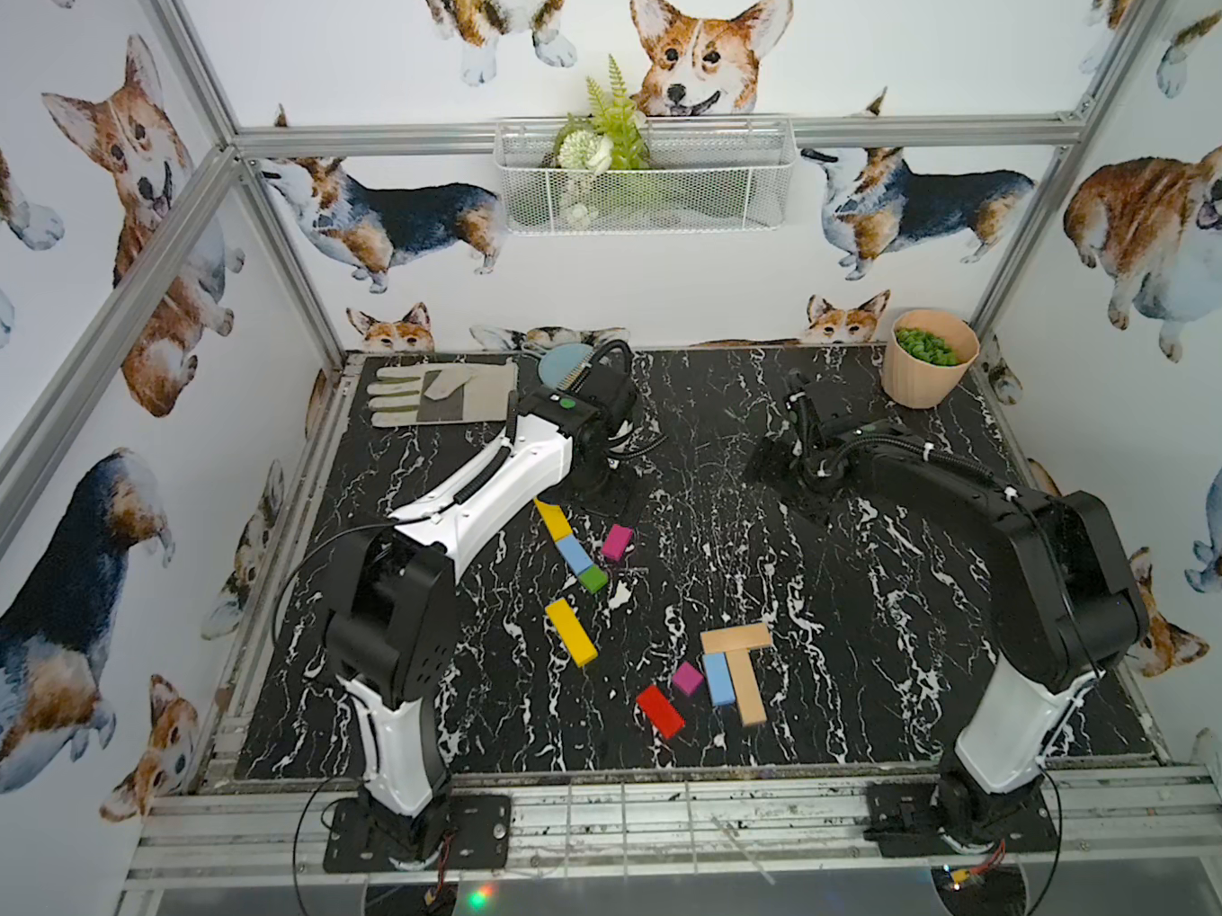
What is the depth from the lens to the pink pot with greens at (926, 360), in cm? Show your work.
Opposite edges: (886, 349), (965, 371)
Real span ≈ 12.5 cm
Span in the image = √((965 − 886)² + (371 − 349)²) = 82 px
Focal length ≈ 670 px
Depth = focal length × real span / span in the image = 670 × 12.5 / 82 = 102.1 cm
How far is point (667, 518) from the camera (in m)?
1.02
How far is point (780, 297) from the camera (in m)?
1.21
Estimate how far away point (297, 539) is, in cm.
102.4
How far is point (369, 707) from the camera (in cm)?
54.0
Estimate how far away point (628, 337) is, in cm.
126.0
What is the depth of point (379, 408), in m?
1.16
